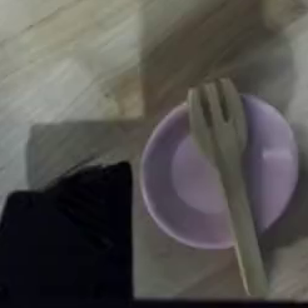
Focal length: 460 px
> Of the spot at pixel (x=9, y=129) and the spot at pixel (x=270, y=254), which one is farther from the camera?
The spot at pixel (x=270, y=254).
> What's the z-distance of the small wooden fork at (x=222, y=131) from the camera? A rough figure will do.
210 mm.
> Less than 400 mm from the camera: is that where the pink plate at (x=278, y=170) is? (Y/N)
Y.
> I'd like the distance from the camera to the spot at pixel (x=119, y=2). A rough figure will do.
205 mm.
> What's the camera depth reading for the spot at pixel (x=227, y=166)? A rough figure will do.
215 mm.
